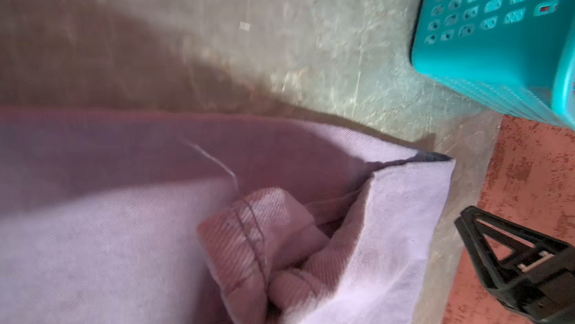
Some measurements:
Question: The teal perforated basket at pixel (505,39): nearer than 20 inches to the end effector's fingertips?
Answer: Yes.

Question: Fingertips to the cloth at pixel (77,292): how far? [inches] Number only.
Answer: 3

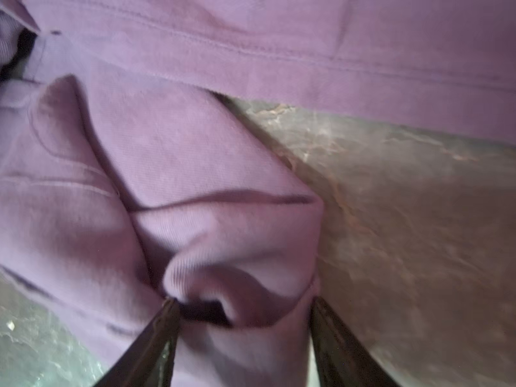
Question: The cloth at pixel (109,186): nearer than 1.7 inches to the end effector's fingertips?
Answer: No.

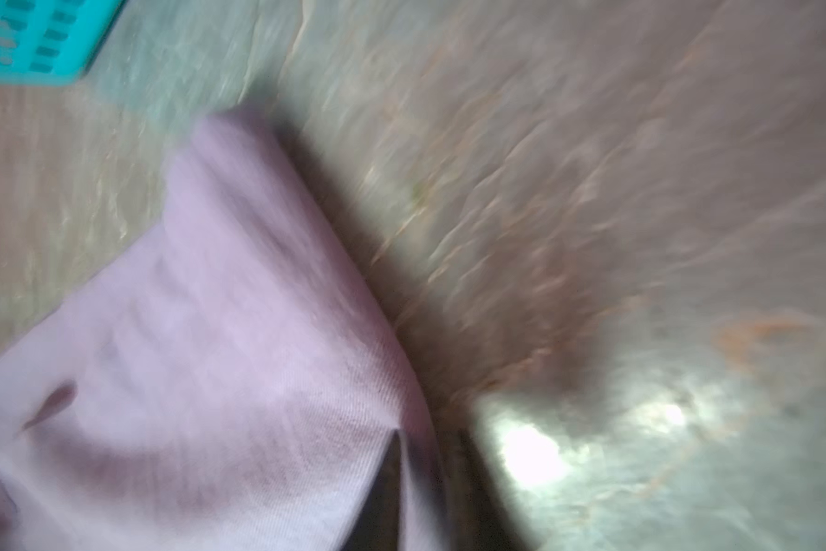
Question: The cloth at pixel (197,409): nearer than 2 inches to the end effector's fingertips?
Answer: No.

